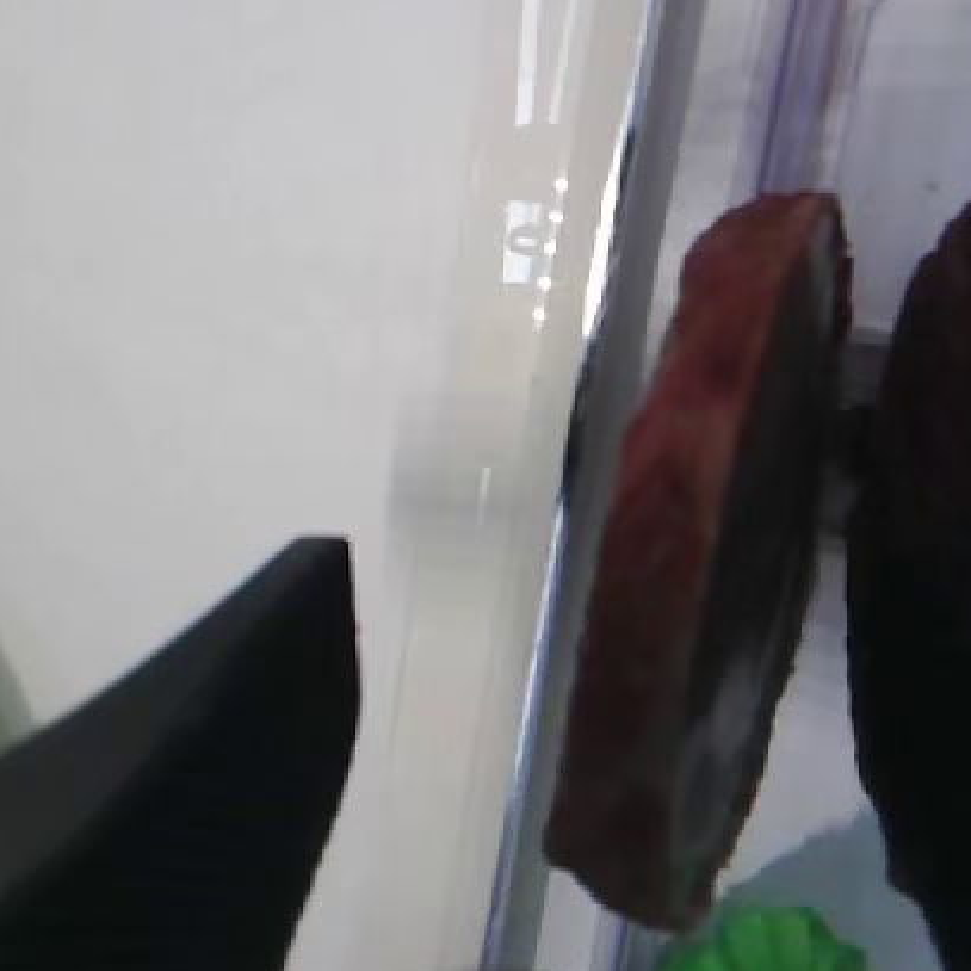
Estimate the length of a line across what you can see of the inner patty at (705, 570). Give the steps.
Physical size ≈ 8.3 cm
Edges: (630, 920), (787, 194)
Size in the image = √((787 − 630)² + (920 − 194)²) = 743 px
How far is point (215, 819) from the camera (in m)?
0.083
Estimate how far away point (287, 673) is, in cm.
9.9
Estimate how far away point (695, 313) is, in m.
0.123
